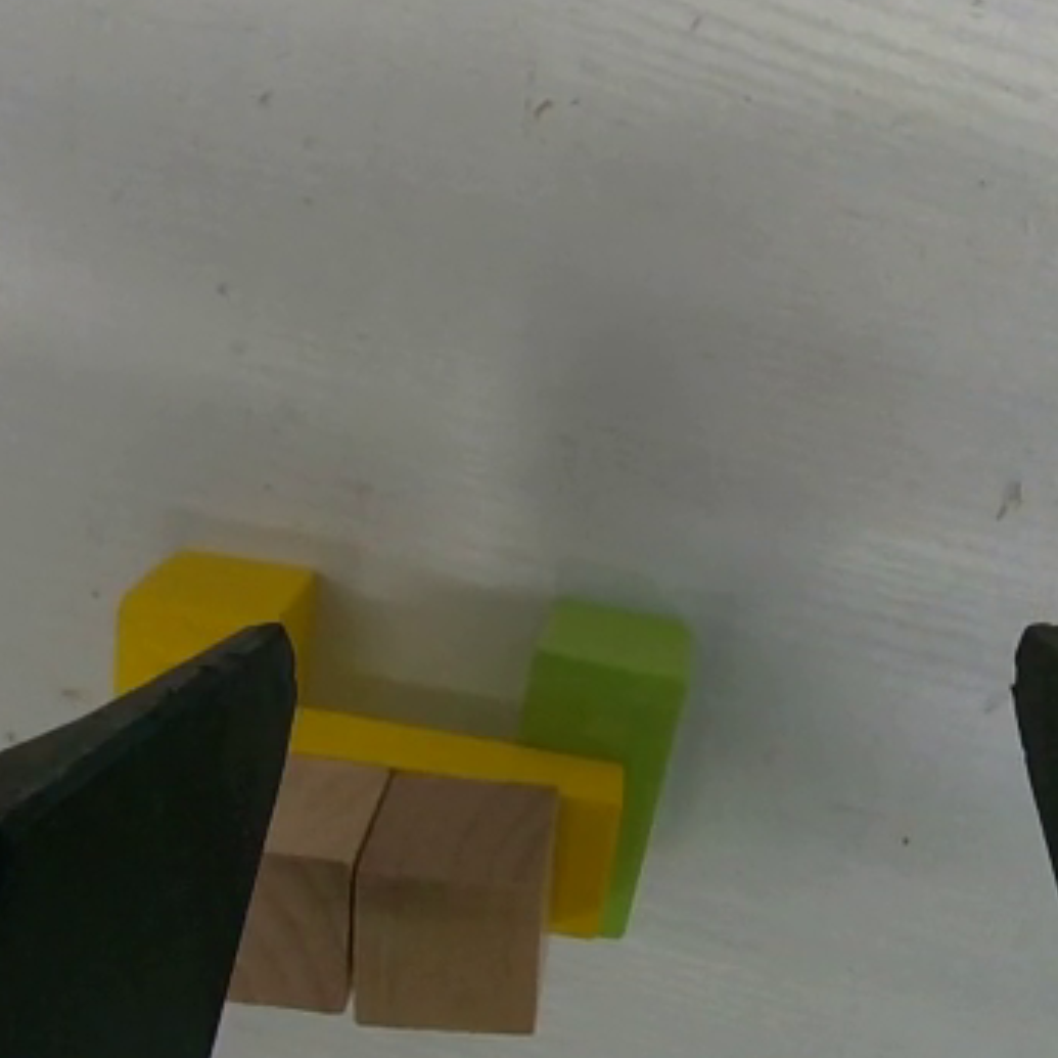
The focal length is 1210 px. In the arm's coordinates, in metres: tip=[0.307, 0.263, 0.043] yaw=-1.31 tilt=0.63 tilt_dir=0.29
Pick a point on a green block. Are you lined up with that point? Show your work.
Green block: at (608, 667)
Going straight down, the gripper lands at: (671, 510)
Offset right in the image ≈ -0.009 m
Offset up in the image ≈ -0.019 m
Image right, in the arm's axes = (cos(yaw), sin(yaw)) = (cos(-1.31), sin(-1.31)) = (0.258, -0.966)
Image up, in the arm's axes = (-sin(yaw), cos(yaw)) = (0.966, 0.258)
Move = offset right · image right + offset up · image up = -0.009 · (0.258, -0.966) + (-0.019) · (0.966, 0.258) = (-0.021, 0.004) m
Target = tip + move = (0.307, 0.263) + (-0.021, 0.004) = (0.286, 0.267) m
Distance to move = √((-0.021)² + 0.004²) = 0.021 m
Lined up (within 0.02 m)? 0.021 ≥ 0.02, so no
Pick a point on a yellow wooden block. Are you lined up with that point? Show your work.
Yellow wooden block: at (194, 602)
Going straight down, the gripper lands at: (671, 510)
Offset right in the image ≈ -0.074 m
Offset up in the image ≈ -0.010 m
Image right, in the arm's axes = (cos(yaw), sin(yaw)) = (cos(-1.31), sin(-1.31)) = (0.258, -0.966)
Image up, in the arm's axes = (-sin(yaw), cos(yaw)) = (0.966, 0.258)
Move = offset right · image right + offset up · image up = -0.074 · (0.258, -0.966) + (-0.010) · (0.966, 0.258) = (-0.029, 0.069) m
Target = tip + move = (0.307, 0.263) + (-0.029, 0.069) = (0.278, 0.332) m
Distance to move = √((-0.029)² + 0.069²) = 0.075 m
Lined up (within 0.02 m)? 0.075 ≥ 0.02, so no
